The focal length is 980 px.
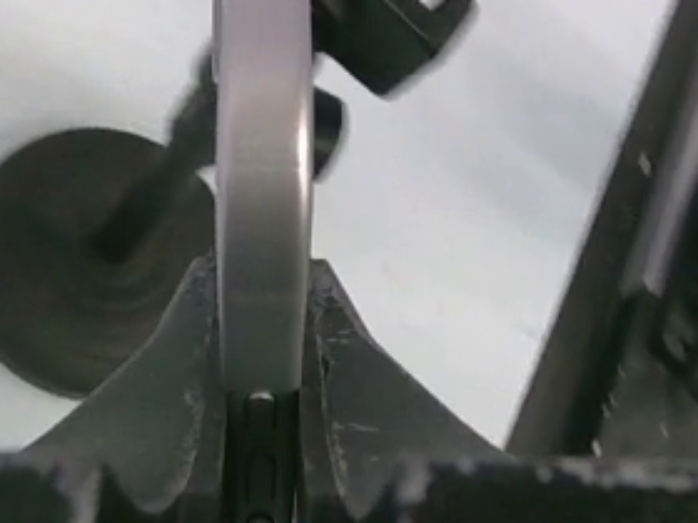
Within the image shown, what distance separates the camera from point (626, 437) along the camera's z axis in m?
0.485

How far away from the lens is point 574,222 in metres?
0.529

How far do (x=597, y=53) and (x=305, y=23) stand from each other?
533 mm

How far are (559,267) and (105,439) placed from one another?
0.449 metres

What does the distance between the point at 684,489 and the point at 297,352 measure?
0.191ft

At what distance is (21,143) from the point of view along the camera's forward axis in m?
0.393

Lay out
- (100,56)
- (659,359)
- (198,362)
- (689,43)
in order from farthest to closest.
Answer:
(689,43), (659,359), (100,56), (198,362)

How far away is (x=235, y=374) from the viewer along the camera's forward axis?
9.4 cm

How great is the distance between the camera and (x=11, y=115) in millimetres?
396

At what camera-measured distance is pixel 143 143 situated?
408mm

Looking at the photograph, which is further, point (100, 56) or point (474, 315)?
point (474, 315)

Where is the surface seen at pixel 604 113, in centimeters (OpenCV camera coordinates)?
(14.7, -8.7, 57.0)

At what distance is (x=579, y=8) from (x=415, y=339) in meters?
0.261

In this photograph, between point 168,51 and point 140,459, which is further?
point 168,51

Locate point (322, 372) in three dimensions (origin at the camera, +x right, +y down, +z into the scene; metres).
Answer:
(-0.003, 0.011, 0.099)

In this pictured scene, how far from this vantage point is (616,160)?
1.843 ft

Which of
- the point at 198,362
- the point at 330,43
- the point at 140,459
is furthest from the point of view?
the point at 330,43

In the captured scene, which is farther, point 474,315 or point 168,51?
point 474,315

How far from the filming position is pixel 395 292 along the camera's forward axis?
0.458m

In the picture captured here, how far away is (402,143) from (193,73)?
0.369 ft

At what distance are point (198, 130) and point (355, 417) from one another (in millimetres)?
206

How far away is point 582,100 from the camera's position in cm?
56.5

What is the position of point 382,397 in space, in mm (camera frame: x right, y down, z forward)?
(3, 12, 93)
